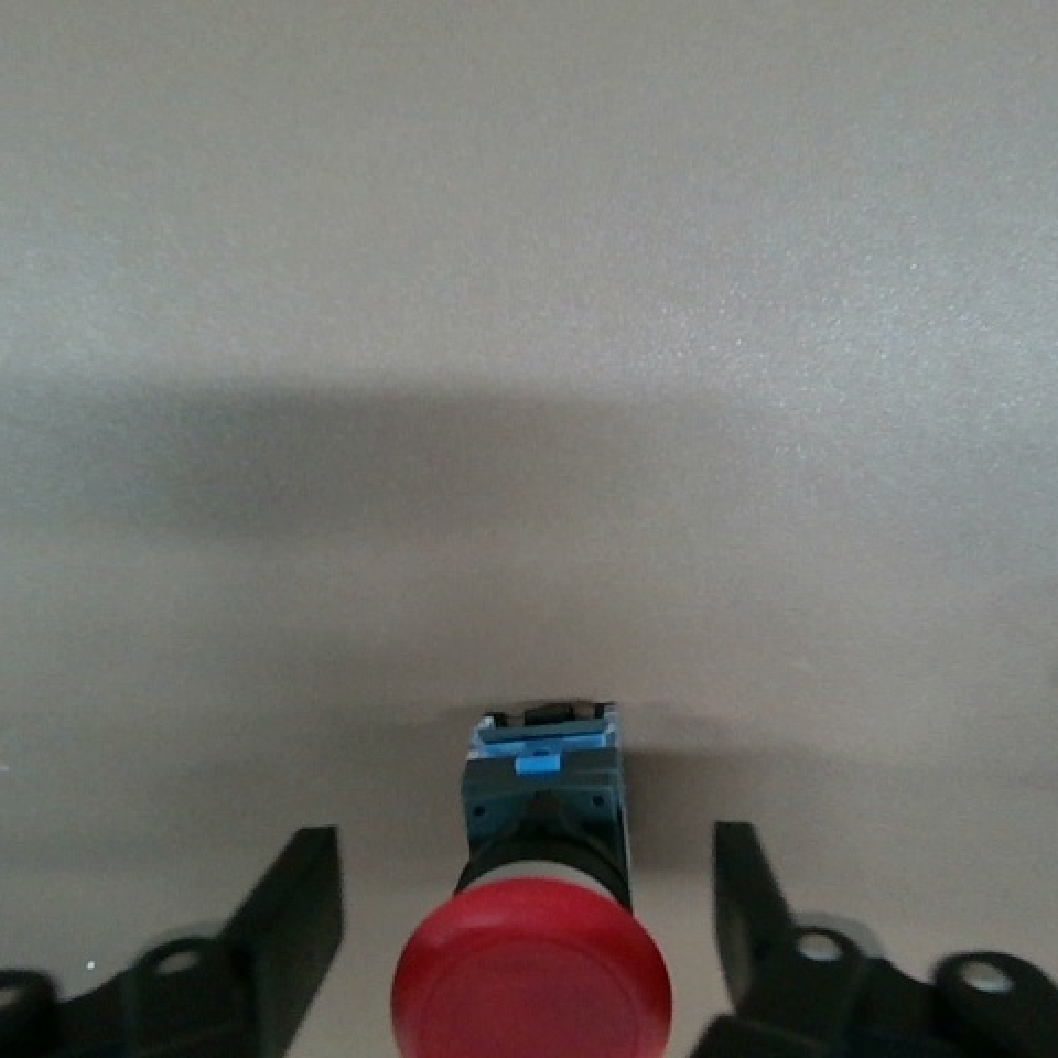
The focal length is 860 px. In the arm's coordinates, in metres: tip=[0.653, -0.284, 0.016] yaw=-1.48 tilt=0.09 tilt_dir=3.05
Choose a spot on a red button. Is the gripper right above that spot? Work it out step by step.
Red button: at (536, 990)
Where the gripper would land: (528, 861)
Offset right in the picture ≈ 0.006 m
Offset up in the picture ≈ 0.010 m, ignoring height (the point only appears below the landing spot because of the viewpoint)
Picture right, in the arm's axes = (cos(yaw), sin(yaw)) = (cos(-1.48), sin(-1.48)) = (0.091, -0.996)
Picture up, in the arm's axes = (-sin(yaw), cos(yaw)) = (0.996, 0.091)
Move = offset right · picture right + offset up · picture up = 0.006 · (0.091, -0.996) + 0.010 · (0.996, 0.091) = (0.011, -0.005) m
Target = tip + move = (0.653, -0.284) + (0.011, -0.005) = (0.664, -0.289) m
Length of the move = √(0.011² + (-0.005)²) = 0.012 m
Lined up (within 0.02 m)? 0.012 < 0.02, so yes
